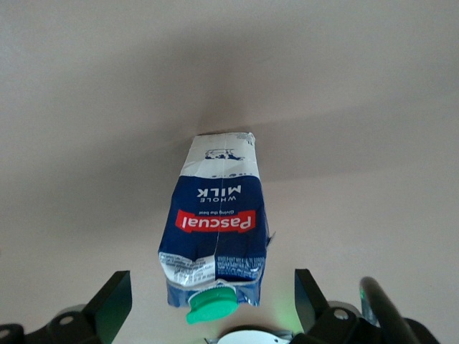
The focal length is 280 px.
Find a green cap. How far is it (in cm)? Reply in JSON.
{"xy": [214, 304], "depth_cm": 17.2}
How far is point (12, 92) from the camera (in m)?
0.32
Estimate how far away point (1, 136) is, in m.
0.35
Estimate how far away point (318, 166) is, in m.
0.35
